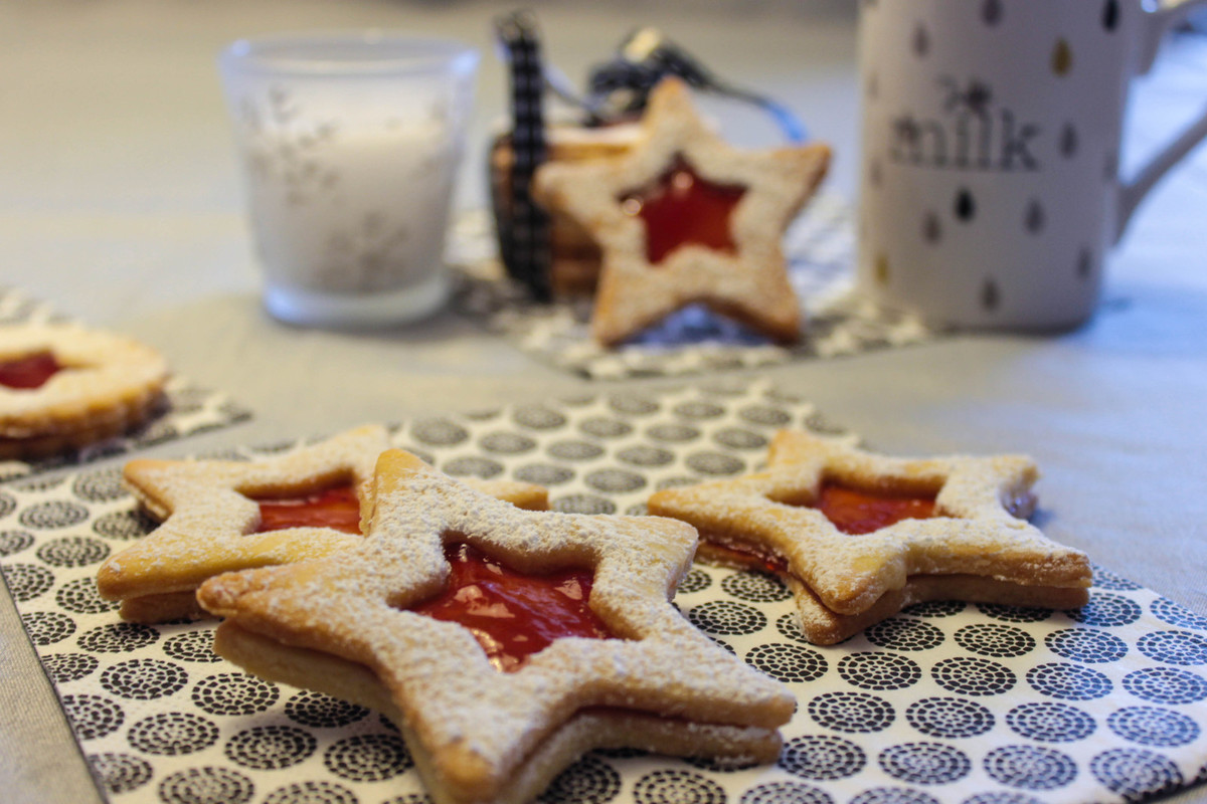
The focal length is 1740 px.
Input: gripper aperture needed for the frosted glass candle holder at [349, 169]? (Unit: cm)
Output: 6.8 centimetres
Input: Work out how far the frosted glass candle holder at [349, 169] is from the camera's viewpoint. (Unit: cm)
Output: 40.1 centimetres
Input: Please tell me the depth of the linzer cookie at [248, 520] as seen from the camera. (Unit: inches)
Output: 11.0 inches
